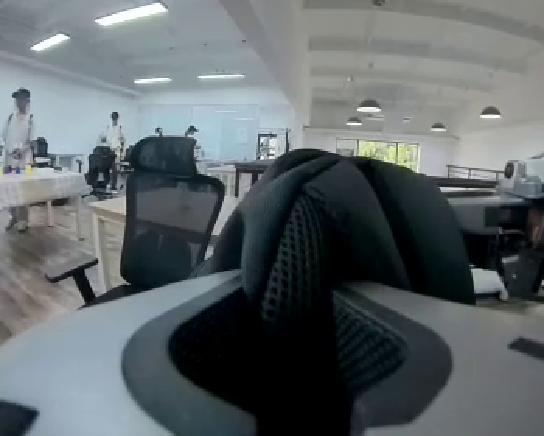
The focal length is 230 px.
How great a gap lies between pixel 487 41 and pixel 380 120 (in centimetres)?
340.8

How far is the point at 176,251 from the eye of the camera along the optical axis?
1.063 m

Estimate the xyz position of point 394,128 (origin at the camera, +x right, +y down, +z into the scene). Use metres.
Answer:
(3.513, -2.420, 5.838)

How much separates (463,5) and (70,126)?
29.276 ft

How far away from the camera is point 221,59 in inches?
207.35

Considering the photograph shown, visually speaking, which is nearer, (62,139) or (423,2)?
(423,2)

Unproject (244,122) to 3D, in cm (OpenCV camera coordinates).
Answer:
(-74.5, -251.3, 582.1)

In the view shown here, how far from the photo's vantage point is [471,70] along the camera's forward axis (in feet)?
13.092

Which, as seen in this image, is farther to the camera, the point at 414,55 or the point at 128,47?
the point at 128,47

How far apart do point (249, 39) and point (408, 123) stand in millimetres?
5849

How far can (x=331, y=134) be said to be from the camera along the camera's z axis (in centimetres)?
611.4

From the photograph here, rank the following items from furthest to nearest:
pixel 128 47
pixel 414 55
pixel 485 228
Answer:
pixel 128 47
pixel 414 55
pixel 485 228

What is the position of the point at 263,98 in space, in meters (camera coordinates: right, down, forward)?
(-0.247, -3.134, 5.649)

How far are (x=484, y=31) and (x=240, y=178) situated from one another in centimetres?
549.8

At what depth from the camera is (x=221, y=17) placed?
3.491m

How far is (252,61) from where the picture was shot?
517.4 centimetres

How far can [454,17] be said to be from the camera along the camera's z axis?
239.7 centimetres

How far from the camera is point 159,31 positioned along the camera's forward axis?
3.908m

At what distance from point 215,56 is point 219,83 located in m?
0.747

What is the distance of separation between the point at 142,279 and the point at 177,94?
6.305m

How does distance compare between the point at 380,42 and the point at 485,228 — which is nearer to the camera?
the point at 485,228

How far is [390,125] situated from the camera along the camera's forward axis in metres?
5.831

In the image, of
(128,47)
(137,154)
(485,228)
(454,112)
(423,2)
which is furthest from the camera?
(454,112)
